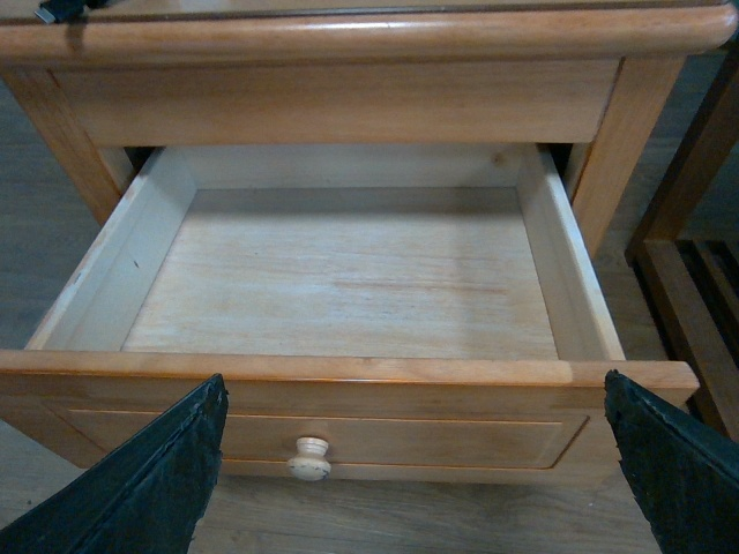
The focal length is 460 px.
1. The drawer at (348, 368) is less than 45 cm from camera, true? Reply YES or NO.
YES.
